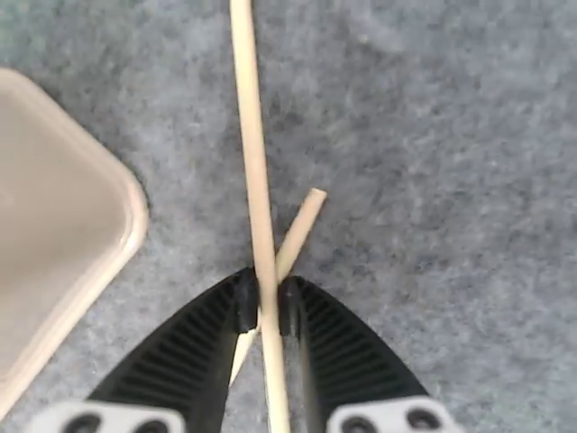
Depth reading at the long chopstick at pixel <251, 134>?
About 11.3 cm.
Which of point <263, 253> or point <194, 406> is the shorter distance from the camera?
Point <194, 406>.
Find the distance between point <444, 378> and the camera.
About 12.0 cm.
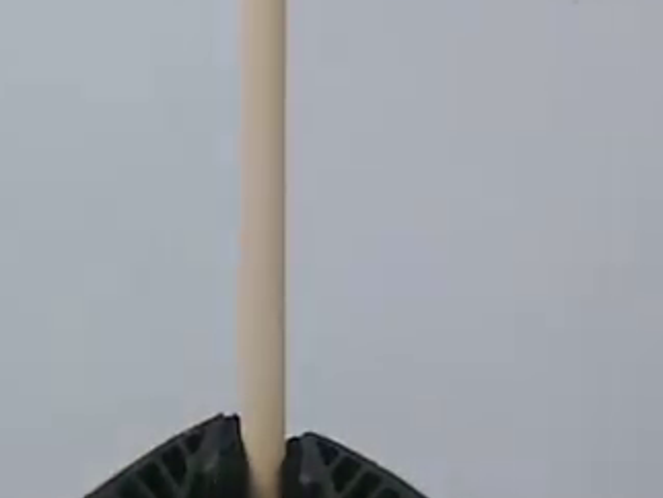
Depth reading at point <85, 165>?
About 42.3 cm.
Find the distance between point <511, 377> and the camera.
About 39.5 cm.
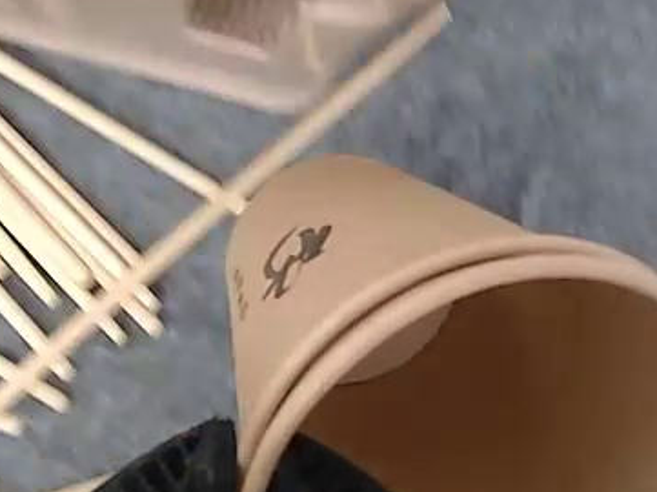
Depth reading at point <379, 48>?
About 27.8 cm.
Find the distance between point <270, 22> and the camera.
About 19.0 cm.
